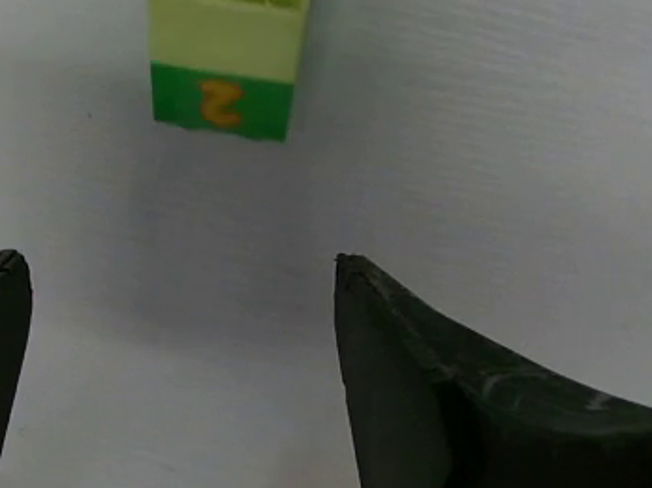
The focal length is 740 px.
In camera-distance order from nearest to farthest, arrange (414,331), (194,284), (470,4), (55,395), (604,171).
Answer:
(414,331)
(470,4)
(604,171)
(194,284)
(55,395)

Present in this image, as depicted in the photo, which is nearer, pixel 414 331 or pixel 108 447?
pixel 414 331

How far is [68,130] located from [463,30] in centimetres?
10.9

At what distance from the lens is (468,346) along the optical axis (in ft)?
0.330

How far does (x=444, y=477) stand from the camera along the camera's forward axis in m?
0.084

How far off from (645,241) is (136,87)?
0.470 feet

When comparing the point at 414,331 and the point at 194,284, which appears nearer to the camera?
the point at 414,331

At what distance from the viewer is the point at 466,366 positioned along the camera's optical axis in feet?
0.303

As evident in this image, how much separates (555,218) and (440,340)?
120 millimetres

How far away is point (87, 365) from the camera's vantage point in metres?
0.244

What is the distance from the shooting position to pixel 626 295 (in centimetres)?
22.2

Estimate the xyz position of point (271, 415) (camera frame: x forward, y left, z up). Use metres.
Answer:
(0.251, 0.019, -0.057)

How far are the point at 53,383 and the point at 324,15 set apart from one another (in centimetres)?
15.6

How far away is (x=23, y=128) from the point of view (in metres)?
0.201

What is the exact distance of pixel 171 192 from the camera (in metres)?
0.210

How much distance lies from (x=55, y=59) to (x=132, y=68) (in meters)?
0.022

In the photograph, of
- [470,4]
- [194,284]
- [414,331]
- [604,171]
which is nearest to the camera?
[414,331]

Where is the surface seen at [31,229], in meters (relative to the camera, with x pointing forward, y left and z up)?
(0.218, 0.091, 0.004)

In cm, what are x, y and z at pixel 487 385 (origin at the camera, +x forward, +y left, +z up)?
(8.6, -1.7, -1.5)

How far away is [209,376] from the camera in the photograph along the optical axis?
24.4 centimetres

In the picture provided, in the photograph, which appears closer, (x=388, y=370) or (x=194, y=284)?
(x=388, y=370)

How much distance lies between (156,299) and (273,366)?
0.043 m

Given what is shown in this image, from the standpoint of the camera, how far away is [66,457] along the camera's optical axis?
26.7 centimetres
